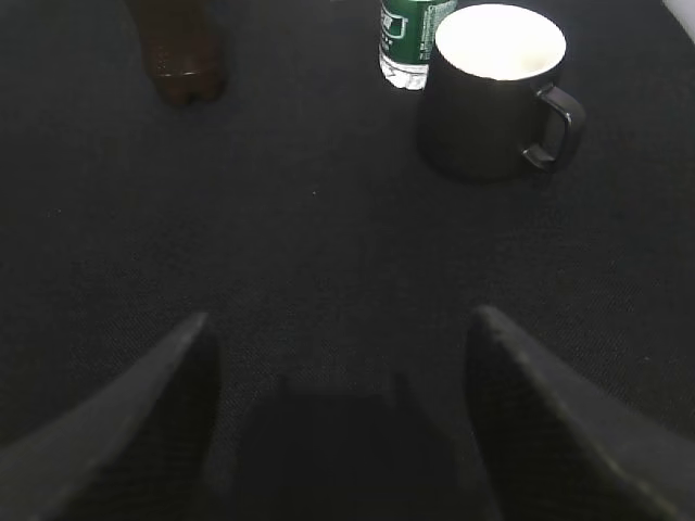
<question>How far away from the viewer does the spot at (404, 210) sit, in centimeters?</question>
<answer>I'd say 35.1 cm.</answer>
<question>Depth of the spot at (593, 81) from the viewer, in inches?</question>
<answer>Maybe 16.4 in.</answer>
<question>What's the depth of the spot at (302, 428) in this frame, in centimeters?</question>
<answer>It's about 27.4 cm away.</answer>
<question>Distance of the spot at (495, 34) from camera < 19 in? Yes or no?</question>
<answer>Yes</answer>
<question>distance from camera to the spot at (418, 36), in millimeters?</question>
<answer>Approximately 395 mm.</answer>
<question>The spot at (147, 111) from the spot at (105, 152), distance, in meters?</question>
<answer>0.049 m</answer>
